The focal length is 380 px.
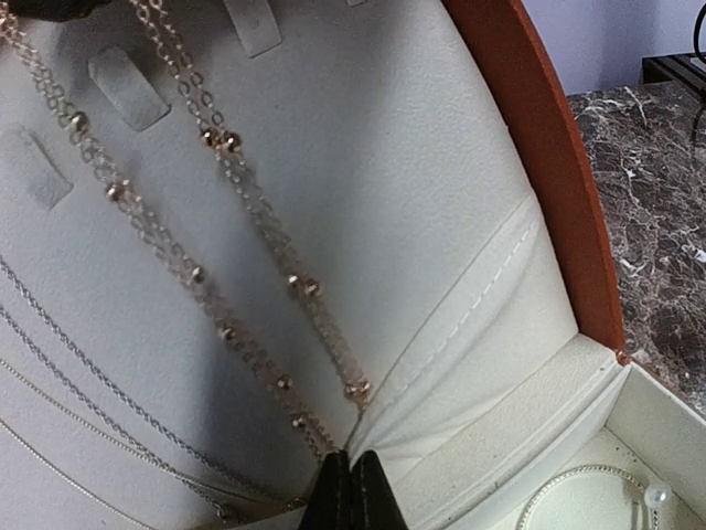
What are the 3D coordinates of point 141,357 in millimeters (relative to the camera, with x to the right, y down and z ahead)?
(-43, 19, 72)

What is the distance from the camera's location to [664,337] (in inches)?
5.51

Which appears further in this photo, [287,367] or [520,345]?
[520,345]

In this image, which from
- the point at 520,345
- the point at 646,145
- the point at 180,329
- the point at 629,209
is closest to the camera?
the point at 180,329

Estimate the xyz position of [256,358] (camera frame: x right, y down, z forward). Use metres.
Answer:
(-0.019, 0.020, 0.080)

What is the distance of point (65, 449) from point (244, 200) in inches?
3.04

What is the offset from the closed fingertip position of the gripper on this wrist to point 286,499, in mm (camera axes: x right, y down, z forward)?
(-19, 12, 1)

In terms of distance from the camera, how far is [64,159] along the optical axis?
0.055 m

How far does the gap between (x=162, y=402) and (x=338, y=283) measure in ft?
0.161

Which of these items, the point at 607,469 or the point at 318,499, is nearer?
the point at 318,499

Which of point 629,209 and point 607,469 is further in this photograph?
point 629,209

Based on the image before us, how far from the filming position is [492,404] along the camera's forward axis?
0.106 m

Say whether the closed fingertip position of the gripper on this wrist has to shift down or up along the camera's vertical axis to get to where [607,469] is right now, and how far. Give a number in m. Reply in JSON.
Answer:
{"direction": "down", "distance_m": 0.027}

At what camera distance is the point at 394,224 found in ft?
0.275

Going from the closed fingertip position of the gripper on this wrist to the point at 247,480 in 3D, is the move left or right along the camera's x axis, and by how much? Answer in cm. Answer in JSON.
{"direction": "left", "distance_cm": 2.8}

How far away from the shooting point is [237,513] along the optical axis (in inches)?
3.47

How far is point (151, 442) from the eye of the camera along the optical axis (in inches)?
3.05

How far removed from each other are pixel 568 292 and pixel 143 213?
119mm

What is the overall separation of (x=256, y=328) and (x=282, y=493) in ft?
0.171

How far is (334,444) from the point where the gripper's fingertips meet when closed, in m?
0.008

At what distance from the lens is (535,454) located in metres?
0.101

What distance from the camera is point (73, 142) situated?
0.179ft

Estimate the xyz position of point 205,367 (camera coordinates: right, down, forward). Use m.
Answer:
(-0.030, 0.022, 0.077)

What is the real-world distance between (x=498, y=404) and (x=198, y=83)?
116 mm

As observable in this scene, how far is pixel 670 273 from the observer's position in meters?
0.159

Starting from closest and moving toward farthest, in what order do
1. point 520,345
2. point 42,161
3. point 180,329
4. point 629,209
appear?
point 42,161 < point 180,329 < point 520,345 < point 629,209
